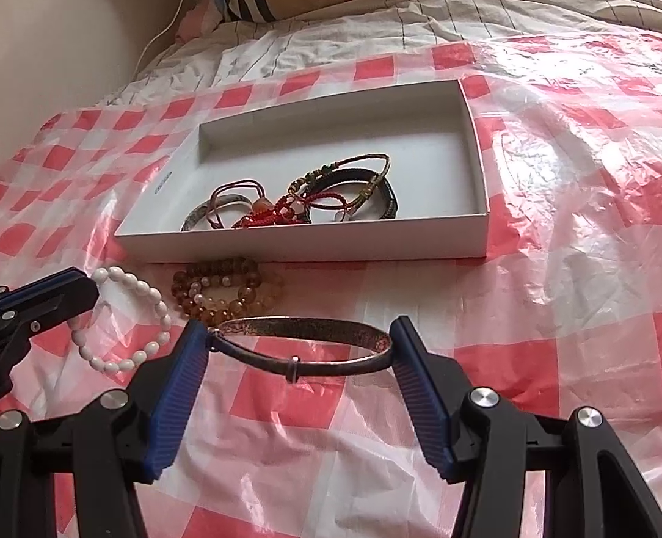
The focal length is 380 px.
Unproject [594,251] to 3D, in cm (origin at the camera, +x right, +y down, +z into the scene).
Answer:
(15.2, -0.6, 17.7)

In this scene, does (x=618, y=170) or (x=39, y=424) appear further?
(x=618, y=170)

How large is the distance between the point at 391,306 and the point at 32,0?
3.366 feet

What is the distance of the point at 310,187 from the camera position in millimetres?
290

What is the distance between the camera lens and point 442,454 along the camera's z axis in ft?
0.237

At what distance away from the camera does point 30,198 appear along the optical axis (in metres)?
0.474

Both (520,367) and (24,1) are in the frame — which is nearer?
(520,367)

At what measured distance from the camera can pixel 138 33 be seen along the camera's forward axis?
2.744 feet

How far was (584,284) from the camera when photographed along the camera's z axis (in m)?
0.171

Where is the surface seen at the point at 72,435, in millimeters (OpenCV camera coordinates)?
(-58, 40, 65)

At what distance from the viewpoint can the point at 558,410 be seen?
14.6 centimetres

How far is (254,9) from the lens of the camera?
0.777m

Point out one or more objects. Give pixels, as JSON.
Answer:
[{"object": "metal bangle", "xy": [303, 344]}, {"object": "white bead bracelet", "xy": [131, 322]}]

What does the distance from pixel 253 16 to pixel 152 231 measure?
2.536 ft

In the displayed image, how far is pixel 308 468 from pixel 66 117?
796 millimetres

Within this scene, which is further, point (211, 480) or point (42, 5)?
point (42, 5)

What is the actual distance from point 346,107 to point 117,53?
0.864 meters

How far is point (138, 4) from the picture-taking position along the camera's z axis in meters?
0.804
